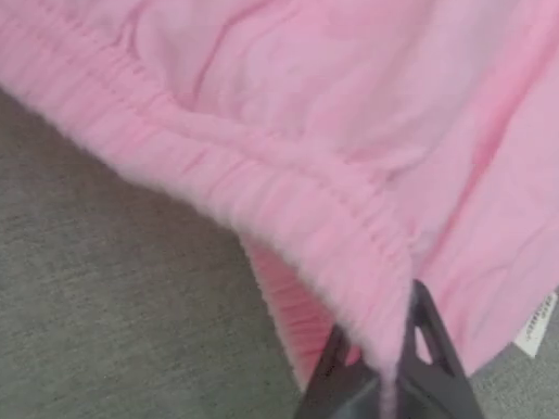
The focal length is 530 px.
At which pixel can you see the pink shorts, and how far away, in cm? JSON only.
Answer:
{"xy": [328, 50], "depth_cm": 15.6}

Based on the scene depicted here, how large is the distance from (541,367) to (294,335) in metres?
0.089

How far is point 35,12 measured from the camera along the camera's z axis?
134mm

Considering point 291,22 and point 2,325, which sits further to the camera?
point 291,22

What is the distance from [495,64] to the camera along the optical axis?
17.1 cm

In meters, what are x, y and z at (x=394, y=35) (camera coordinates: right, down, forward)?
(0.035, -0.053, 0.161)

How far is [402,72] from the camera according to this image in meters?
0.151

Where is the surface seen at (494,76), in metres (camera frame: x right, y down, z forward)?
(0.071, -0.044, 0.170)

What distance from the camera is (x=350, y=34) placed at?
160mm

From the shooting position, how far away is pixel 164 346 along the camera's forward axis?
13.2 cm

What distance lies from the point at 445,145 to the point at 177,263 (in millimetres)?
82

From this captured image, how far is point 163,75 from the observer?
0.141 m

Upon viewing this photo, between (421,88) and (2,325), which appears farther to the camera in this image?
(421,88)

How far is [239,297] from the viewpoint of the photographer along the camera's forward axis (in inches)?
5.56

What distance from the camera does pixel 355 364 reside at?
8.4 cm

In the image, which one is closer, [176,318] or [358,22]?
[176,318]

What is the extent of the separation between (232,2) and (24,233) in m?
0.080

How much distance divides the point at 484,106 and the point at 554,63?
0.119ft
